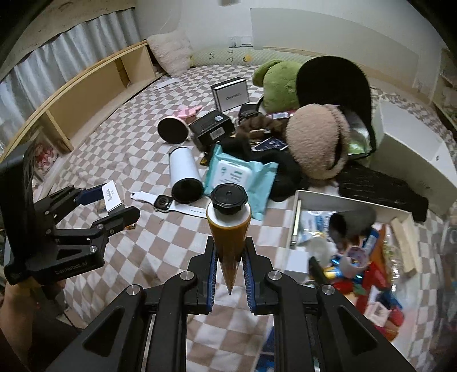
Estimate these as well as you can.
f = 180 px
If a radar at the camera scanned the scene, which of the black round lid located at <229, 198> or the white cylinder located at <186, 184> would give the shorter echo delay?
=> the black round lid
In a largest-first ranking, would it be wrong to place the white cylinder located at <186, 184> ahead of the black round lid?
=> no
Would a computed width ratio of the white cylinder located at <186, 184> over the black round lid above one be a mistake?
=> no
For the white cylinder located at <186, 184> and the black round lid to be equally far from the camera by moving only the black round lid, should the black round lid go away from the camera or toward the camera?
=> away from the camera
